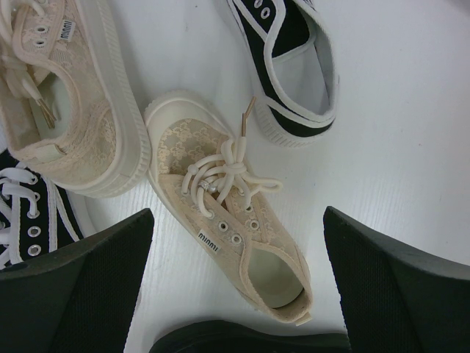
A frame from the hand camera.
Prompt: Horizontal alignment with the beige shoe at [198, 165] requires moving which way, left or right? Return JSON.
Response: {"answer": "left"}

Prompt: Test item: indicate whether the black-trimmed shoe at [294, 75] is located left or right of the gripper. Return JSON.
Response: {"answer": "right"}

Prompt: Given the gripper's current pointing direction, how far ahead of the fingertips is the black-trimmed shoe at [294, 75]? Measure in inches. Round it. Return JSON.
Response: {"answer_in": 7}

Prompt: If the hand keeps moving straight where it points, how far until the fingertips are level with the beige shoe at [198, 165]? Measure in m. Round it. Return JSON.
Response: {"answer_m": 0.09}

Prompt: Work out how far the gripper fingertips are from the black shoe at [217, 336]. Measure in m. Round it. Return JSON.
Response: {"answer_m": 0.21}

